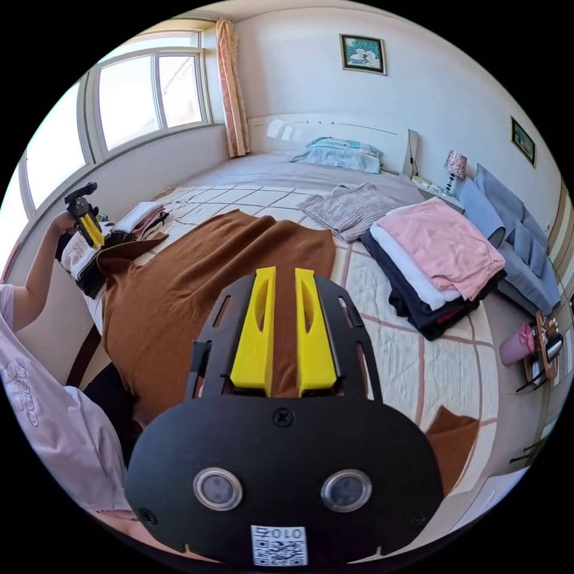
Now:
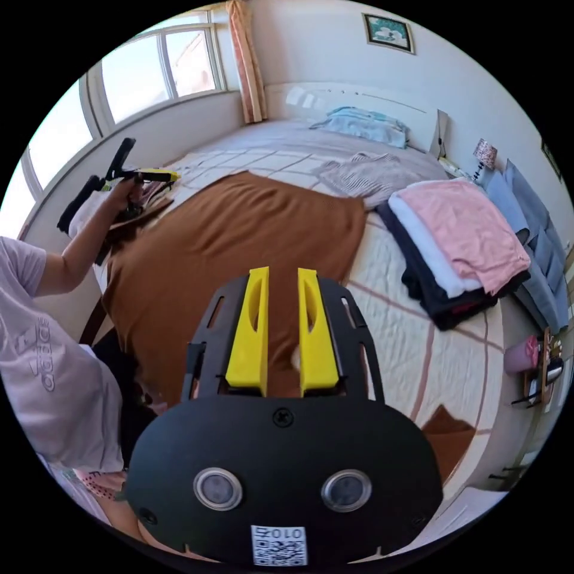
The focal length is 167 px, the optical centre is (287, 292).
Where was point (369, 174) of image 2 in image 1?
[350, 206]
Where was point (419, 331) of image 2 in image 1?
[410, 344]
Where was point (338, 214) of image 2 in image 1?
[326, 246]
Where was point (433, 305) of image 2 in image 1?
[419, 320]
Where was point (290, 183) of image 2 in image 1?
[279, 219]
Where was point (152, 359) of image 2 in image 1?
[158, 395]
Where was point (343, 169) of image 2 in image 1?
[326, 202]
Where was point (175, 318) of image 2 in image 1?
[180, 354]
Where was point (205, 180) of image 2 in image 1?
[197, 216]
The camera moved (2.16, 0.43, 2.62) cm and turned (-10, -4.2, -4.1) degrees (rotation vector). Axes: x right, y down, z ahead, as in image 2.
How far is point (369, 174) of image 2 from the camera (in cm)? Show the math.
Same point in image 1: (350, 206)
Lens distortion: too large to triangulate
Estimated depth ~ 41.6 cm
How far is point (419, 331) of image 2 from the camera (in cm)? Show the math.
Same point in image 1: (410, 344)
Lens distortion: too large to triangulate
Estimated depth ~ 24.0 cm
